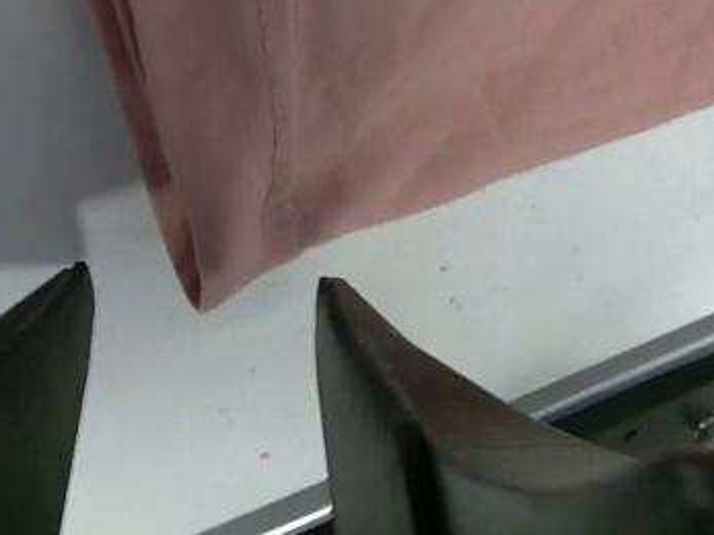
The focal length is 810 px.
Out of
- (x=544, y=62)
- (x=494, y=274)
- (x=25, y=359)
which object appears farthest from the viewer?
(x=494, y=274)

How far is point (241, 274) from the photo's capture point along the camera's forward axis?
15.7cm

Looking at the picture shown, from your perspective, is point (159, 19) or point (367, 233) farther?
point (367, 233)

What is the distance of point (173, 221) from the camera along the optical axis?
0.487 feet

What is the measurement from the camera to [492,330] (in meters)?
0.247

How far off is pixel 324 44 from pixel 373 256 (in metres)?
0.067

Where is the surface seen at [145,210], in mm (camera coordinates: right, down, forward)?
(-41, -11, 151)

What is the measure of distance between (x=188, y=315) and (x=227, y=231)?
3.9 centimetres

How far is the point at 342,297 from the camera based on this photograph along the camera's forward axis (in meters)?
0.131

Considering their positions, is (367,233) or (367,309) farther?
(367,233)

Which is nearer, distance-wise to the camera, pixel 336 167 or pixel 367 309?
pixel 367 309

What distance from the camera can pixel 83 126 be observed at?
13.1 centimetres

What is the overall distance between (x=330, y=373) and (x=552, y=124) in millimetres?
83

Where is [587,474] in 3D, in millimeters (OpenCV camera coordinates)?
(18, 16, 68)

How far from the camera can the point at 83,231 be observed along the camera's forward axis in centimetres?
14.8

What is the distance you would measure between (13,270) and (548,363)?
18.7cm

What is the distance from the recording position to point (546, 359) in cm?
27.7

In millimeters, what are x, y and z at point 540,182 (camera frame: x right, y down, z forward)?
(43, -21, 201)

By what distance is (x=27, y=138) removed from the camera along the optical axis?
0.127m

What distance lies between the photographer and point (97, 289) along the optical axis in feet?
0.528

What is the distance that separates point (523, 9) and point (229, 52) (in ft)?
0.200

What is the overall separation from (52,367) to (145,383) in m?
0.081

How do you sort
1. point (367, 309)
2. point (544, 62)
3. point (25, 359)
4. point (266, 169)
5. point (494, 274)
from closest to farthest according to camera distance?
point (25, 359) → point (367, 309) → point (266, 169) → point (544, 62) → point (494, 274)
